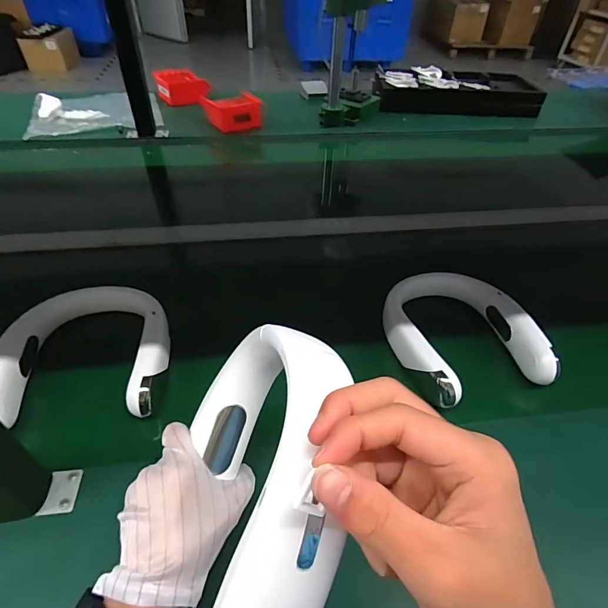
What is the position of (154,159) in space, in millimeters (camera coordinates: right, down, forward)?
(-394, -381, 1048)

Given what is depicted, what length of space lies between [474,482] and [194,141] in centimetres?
108.1

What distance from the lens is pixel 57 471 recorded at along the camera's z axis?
401mm

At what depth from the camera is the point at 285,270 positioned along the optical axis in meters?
1.33

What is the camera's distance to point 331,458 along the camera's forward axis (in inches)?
6.36

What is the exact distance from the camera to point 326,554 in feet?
0.61

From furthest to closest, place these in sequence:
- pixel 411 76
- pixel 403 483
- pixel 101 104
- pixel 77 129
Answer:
pixel 411 76 → pixel 101 104 → pixel 77 129 → pixel 403 483

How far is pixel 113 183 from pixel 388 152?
81.3 cm

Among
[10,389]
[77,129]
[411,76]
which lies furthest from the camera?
[411,76]

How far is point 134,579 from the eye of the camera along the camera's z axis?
267mm

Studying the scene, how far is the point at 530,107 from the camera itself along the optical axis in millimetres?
1224

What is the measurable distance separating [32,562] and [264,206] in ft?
3.52

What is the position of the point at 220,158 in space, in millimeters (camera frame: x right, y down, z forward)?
(-232, -402, 1102)

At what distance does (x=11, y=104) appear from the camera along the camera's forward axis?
5.648ft

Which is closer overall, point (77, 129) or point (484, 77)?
point (77, 129)

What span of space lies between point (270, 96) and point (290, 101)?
7.1 cm

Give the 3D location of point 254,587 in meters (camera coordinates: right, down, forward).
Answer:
(-0.022, 0.127, 0.179)

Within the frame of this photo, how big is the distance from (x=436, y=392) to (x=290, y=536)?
0.33 metres

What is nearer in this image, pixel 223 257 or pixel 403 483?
pixel 403 483

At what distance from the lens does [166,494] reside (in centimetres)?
29.2

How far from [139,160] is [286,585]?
42.56 inches

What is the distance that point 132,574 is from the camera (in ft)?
0.89

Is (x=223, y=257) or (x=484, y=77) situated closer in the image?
(x=223, y=257)
